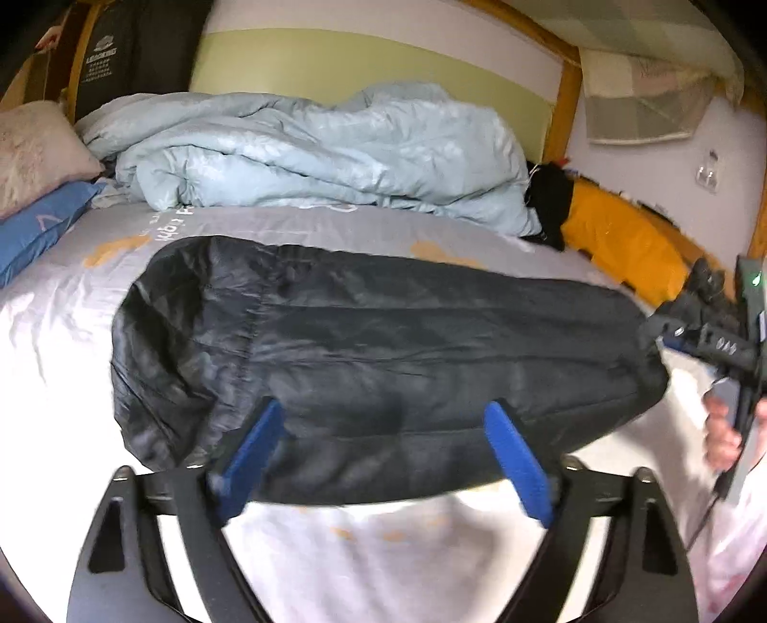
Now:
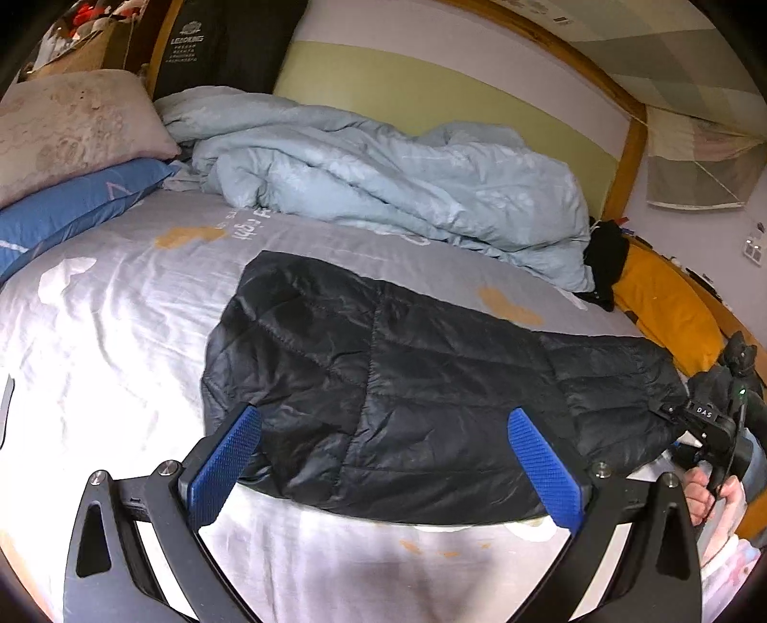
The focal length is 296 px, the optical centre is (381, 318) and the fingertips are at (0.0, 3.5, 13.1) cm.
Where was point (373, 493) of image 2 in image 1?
[270, 471]
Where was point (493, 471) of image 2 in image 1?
[407, 433]
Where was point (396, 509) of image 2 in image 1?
[301, 488]
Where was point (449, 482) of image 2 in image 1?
[348, 450]
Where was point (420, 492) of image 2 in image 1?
[316, 465]
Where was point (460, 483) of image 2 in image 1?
[364, 451]
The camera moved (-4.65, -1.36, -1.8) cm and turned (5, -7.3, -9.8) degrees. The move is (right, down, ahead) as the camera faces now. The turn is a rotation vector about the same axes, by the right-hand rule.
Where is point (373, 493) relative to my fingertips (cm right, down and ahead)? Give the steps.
In image 1: (270, 471)
Lens distortion: too large to triangulate
Depth by eye ≈ 14.2 cm
Right of the camera ≈ -0.4 cm
Down from the camera ≈ 9.6 cm
From the fingertips = (right, down, depth) - fingertips = (-0.4, 9.6, 14.2) - (0.0, 3.5, 13.1) = (-0.4, 6.1, 1.1) cm
Between the fingers? no
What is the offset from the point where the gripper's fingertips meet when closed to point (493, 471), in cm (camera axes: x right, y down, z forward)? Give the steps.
In image 1: (407, 433)
Lens distortion: too large to triangulate
Depth by eye ≈ 15.6 cm
Right of the camera ≈ 6.9 cm
Down from the camera ≈ 9.4 cm
From the fingertips = (right, down, depth) - fingertips = (6.9, 9.4, 15.6) - (0.0, 3.5, 13.1) = (6.9, 5.9, 2.5) cm
Between the fingers? no
